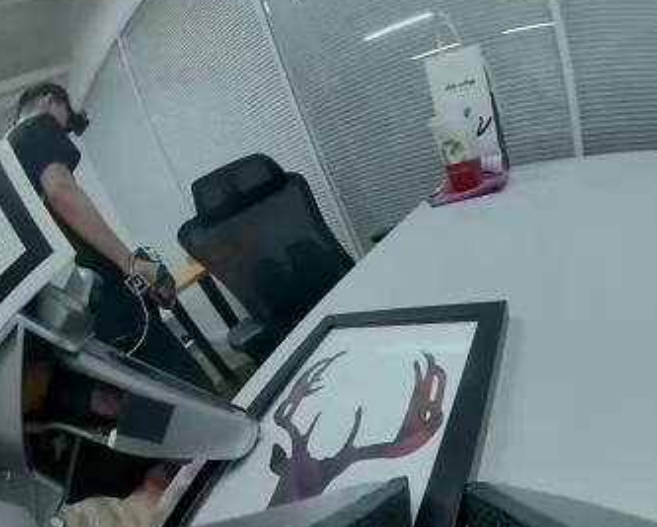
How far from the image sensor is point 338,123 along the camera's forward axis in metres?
1.364

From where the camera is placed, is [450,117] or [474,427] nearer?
[474,427]

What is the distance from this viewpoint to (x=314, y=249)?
118.0 cm

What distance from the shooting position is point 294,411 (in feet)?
0.525

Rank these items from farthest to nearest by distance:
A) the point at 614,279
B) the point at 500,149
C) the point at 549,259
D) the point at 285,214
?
the point at 285,214
the point at 500,149
the point at 549,259
the point at 614,279

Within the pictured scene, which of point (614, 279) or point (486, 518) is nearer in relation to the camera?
point (486, 518)

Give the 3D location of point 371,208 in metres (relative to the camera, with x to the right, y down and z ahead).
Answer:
(0.198, -0.266, 1.456)

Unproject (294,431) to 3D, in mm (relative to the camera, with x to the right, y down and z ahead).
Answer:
(-23, 88, 149)

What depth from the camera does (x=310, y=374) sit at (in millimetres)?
183

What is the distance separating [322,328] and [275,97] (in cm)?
152.1

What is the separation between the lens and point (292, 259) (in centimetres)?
115.1

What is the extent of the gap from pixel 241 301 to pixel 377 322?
939 mm

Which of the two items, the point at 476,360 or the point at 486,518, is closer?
the point at 486,518

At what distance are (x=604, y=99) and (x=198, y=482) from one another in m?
1.371

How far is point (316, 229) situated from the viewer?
1201 millimetres

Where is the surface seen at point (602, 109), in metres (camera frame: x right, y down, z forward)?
(0.882, -0.628, 0.748)

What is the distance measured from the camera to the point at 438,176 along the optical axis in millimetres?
1221

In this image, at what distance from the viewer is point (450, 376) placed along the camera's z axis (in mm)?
125

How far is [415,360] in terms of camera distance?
0.144m

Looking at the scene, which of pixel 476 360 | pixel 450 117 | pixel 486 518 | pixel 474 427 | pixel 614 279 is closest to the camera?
pixel 486 518

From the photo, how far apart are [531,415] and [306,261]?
3.547 feet

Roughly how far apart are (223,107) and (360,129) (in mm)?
800

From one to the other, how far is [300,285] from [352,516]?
3.517 ft
